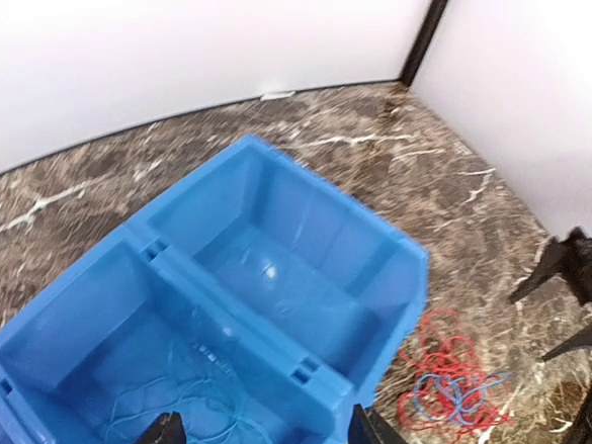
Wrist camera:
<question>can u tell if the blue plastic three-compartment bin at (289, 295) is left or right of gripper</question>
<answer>Should be right.</answer>
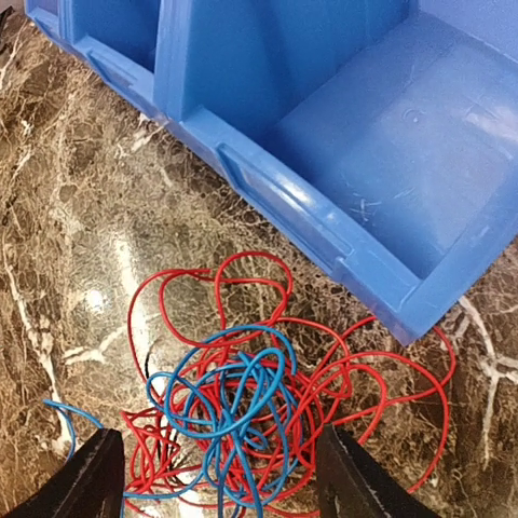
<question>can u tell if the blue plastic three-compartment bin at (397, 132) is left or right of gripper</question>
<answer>Should be right.</answer>
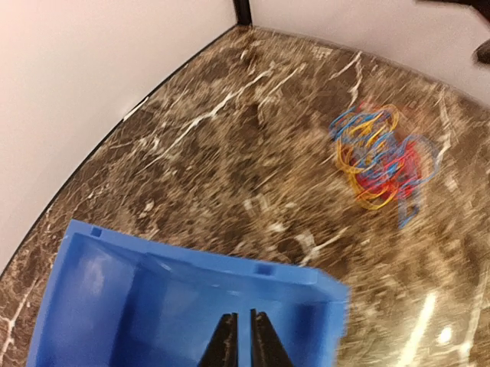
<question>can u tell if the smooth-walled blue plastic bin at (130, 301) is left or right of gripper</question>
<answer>Should be left.</answer>
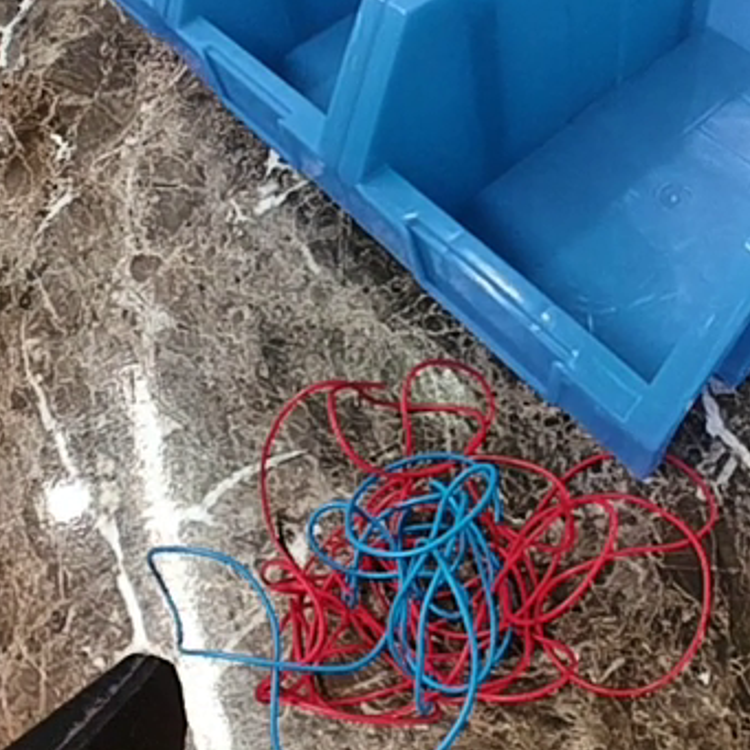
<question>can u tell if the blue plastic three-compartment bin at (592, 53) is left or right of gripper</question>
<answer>Should be right.</answer>
